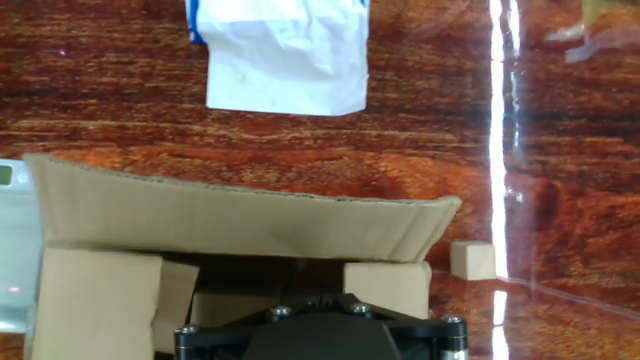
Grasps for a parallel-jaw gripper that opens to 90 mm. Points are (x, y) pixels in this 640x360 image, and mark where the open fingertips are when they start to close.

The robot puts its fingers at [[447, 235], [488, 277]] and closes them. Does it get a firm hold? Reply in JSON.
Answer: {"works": true}

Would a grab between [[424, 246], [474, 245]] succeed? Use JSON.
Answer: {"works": false, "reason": "finger_hits_object"}

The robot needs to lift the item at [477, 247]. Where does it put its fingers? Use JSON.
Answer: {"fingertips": [[451, 230], [481, 286]]}

